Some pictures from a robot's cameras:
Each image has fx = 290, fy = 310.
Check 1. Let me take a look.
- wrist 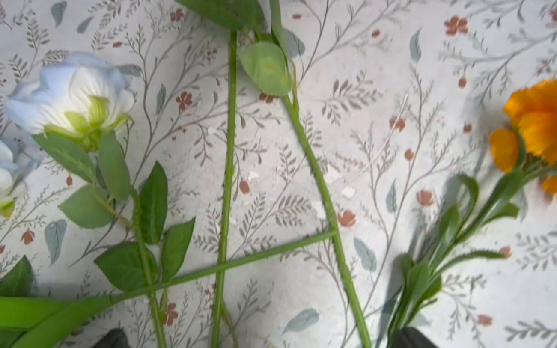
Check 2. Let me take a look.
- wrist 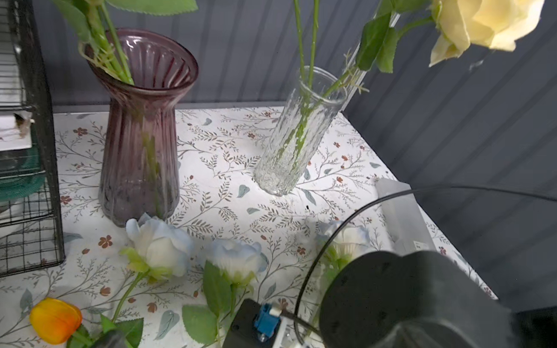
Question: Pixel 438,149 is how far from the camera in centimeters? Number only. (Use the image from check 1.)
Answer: 22.3

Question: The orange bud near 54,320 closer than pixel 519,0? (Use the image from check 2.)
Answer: Nope.

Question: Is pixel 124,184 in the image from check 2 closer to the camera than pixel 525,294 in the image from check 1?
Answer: Nope.

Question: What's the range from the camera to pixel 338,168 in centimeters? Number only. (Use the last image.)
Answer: 62.6

